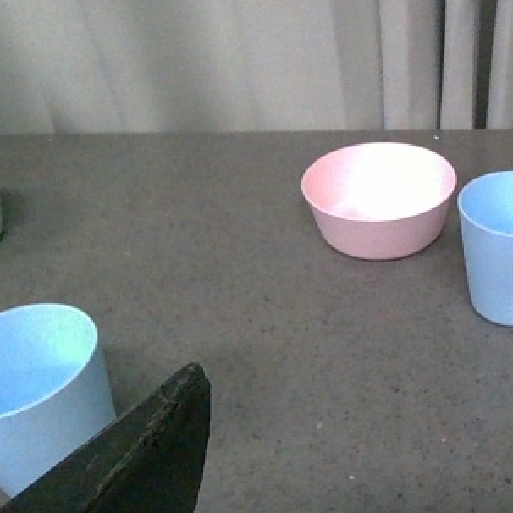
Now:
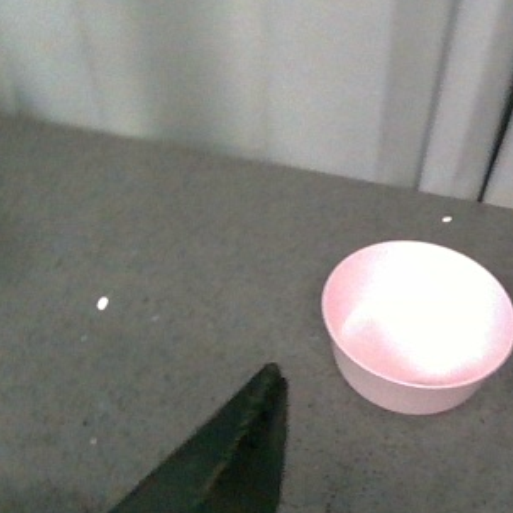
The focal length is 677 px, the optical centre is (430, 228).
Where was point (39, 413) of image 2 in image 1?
[101, 298]
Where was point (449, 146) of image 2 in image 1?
[399, 84]
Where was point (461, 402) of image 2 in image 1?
[426, 243]
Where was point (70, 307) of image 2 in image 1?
[114, 237]
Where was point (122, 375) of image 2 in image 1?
[160, 269]
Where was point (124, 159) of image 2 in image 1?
[144, 147]
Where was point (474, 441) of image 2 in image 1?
[438, 269]
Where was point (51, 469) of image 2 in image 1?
[115, 326]
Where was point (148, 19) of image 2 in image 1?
[144, 30]
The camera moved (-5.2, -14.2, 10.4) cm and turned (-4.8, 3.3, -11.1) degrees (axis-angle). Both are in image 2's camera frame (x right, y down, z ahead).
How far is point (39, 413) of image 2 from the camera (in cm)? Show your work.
Match in image 1: (101, 298)
Lens distortion: small
Without the rotation = (101, 298) rotated by (4.8, -3.3, 11.1) degrees = (50, 172)
Shift in y = 172 - 413 = -241 px
Pixels from centre = 172 - 228 = -56 px
Depth = (focal length × move down - pixels from centre × move ahead) / shift = (677 × (-14.2) - (-56) × 10.4) / (-241) = (-9613.4 - (-582.4)) / (-241) = -9031 / (-241) = 37.5 cm
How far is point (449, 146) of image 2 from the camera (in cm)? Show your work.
Match in image 1: (399, 84)
Lens distortion: small
Without the rotation = (399, 84) rotated by (4.8, -3.3, 11.1) degrees = (394, 16)
Shift in y = 16 - 146 = -130 px
Pixels from centre = 16 - 228 = -212 px
Depth = (focal length × move down - pixels from centre × move ahead) / shift = (677 × (-14.2) - (-212) × 10.4) / (-130) = (-9613.4 - (-2204.8)) / (-130) = -7408.6 / (-130) = 57.0 cm
